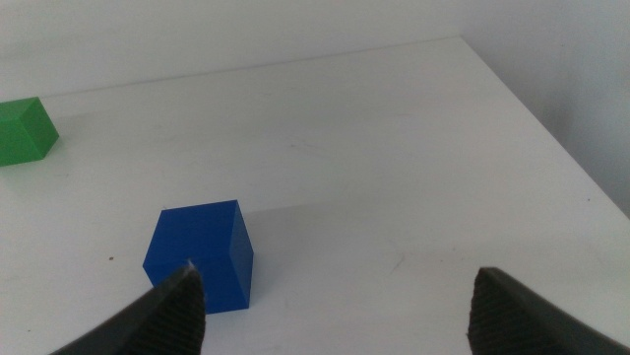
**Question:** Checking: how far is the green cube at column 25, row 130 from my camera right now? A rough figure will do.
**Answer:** 0.46 m

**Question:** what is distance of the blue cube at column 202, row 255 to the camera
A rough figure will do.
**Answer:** 0.25 m

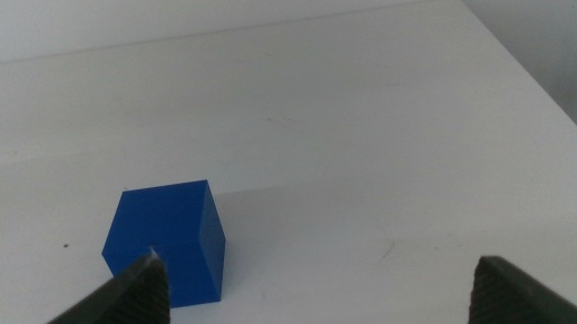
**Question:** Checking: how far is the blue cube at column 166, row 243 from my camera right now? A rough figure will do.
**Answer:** 0.25 m

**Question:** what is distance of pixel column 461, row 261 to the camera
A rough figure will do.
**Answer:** 0.28 m

